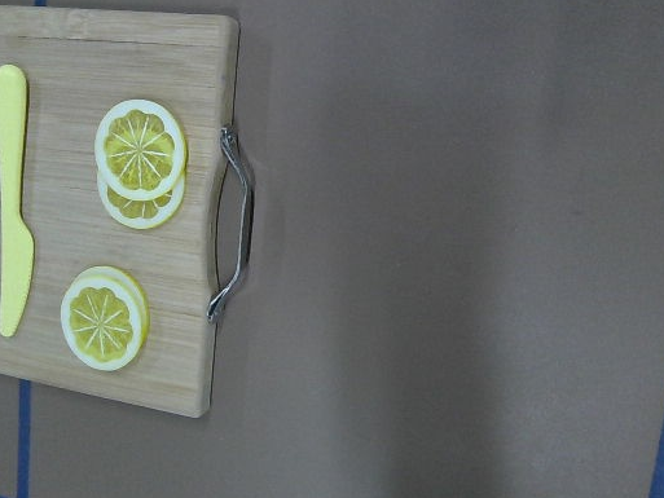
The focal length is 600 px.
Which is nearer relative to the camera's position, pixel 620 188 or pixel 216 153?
pixel 620 188

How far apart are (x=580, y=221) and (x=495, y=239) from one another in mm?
43

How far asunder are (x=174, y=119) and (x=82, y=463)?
0.245 metres

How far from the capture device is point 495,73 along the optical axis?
1.014ft

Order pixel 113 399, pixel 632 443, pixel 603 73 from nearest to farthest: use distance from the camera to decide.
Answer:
pixel 603 73 < pixel 632 443 < pixel 113 399

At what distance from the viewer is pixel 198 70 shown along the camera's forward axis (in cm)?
33.5

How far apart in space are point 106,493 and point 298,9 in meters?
0.337

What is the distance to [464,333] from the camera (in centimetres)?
33.2

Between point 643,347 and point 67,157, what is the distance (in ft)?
1.126

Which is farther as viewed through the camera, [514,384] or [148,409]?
[148,409]

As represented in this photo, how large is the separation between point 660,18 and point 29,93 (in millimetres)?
356

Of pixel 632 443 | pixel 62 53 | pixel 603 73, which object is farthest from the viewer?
pixel 62 53

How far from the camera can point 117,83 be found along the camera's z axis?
1.145ft

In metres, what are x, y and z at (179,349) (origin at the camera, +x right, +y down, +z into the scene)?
(-0.092, 0.061, 0.362)

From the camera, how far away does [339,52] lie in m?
0.329

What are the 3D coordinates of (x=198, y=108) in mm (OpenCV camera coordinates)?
(-76, -80, 337)

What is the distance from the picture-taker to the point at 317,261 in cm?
34.8

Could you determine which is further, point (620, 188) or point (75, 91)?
point (75, 91)

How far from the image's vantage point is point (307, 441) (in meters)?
0.365

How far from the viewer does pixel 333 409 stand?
1.174 feet

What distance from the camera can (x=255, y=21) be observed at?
339mm

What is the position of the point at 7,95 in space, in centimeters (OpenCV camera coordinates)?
(-20.0, -9.5, 36.5)

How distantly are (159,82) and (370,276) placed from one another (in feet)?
0.540
